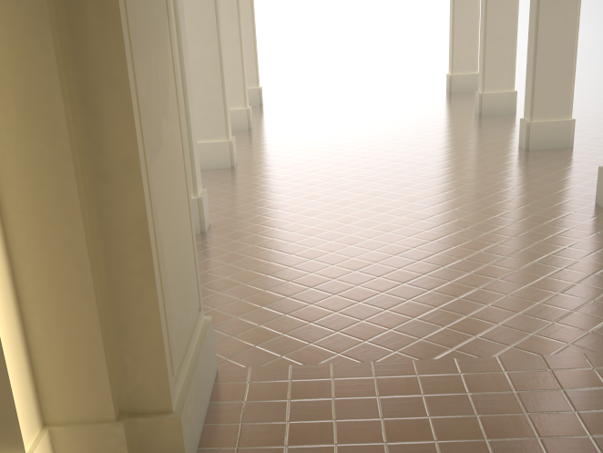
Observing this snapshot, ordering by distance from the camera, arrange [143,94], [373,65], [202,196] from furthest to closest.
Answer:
1. [373,65]
2. [202,196]
3. [143,94]

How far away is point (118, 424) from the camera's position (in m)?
4.19

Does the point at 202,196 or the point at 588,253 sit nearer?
the point at 588,253

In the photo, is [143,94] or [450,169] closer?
[143,94]

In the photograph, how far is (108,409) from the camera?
13.8 ft

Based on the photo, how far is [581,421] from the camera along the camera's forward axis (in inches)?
190

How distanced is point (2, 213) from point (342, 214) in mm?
6276

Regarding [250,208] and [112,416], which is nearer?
[112,416]

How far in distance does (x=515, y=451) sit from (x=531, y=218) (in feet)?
16.7

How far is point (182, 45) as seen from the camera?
8936mm

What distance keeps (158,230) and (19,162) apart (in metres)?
0.78

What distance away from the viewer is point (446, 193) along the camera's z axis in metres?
10.6

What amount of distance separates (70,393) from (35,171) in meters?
1.19

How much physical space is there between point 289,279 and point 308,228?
5.84ft

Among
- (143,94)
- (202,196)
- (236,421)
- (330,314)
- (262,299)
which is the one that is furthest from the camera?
(202,196)

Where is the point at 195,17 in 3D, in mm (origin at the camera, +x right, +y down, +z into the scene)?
(-1614, -3111, 12551)

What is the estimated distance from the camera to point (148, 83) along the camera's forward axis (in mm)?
4286

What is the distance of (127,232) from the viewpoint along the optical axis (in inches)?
159

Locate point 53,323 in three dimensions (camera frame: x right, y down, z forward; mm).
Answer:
(-1288, 497, 4065)

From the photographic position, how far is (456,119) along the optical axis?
53.6ft

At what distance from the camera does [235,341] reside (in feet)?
20.6

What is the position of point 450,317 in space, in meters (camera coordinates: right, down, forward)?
(1.21, 0.75, 6.52)

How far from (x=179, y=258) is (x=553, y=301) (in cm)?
345
